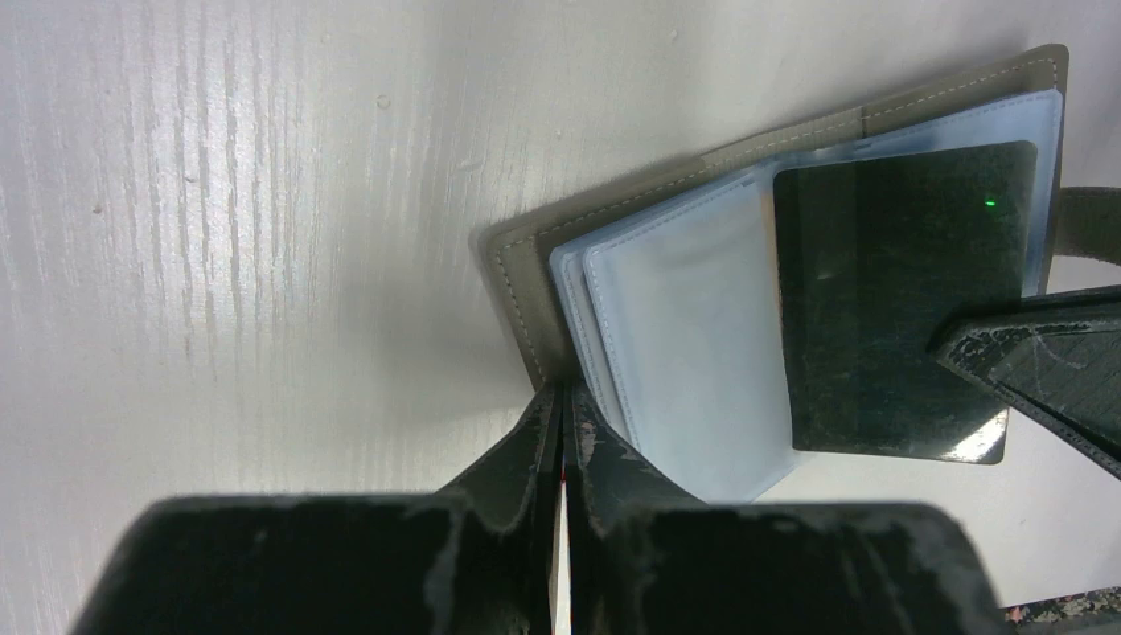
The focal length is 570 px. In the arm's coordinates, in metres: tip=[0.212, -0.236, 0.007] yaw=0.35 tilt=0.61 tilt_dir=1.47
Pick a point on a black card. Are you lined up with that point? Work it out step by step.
Black card: at (900, 228)
Going straight down, the gripper lands at: (558, 385)
Offset right in the image ≈ 0.085 m
Offset up in the image ≈ 0.040 m
Image right, in the arm's axes = (cos(yaw), sin(yaw)) = (cos(0.35), sin(0.35)) = (0.939, 0.343)
Image up, in the arm's axes = (-sin(yaw), cos(yaw)) = (-0.343, 0.939)
Move = offset right * image right + offset up * image up = 0.085 * (0.939, 0.343) + 0.040 * (-0.343, 0.939) = (0.066, 0.067) m
New position = tip + move = (0.212, -0.236) + (0.066, 0.067) = (0.278, -0.169) m
Length of the move = sqrt(0.066^2 + 0.067^2) = 0.094 m
Lined up (within 0.02 m)? 0.094 >= 0.02, so no
